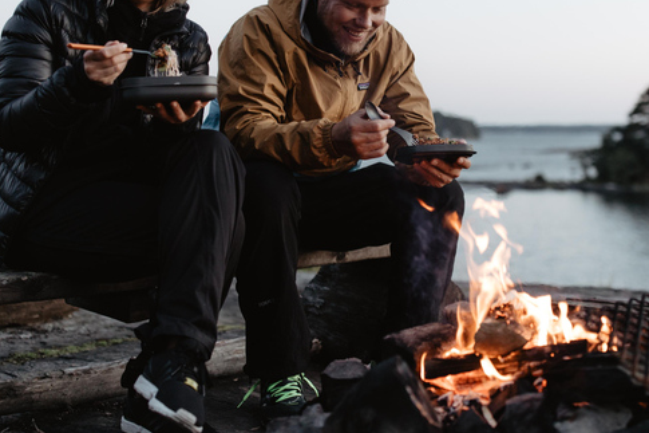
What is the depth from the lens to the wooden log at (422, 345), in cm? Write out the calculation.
Edges: (380, 356), (455, 337)
Real span across the view ≈ 25.2 cm
Span in pixels = √((455 − 380)² + (356 − 337)²) = 77 px
Focal length ≈ 730 px
Distance = focal length × real span ÷ span in pixels = 730 × 25.2 ÷ 77 = 238.9 cm
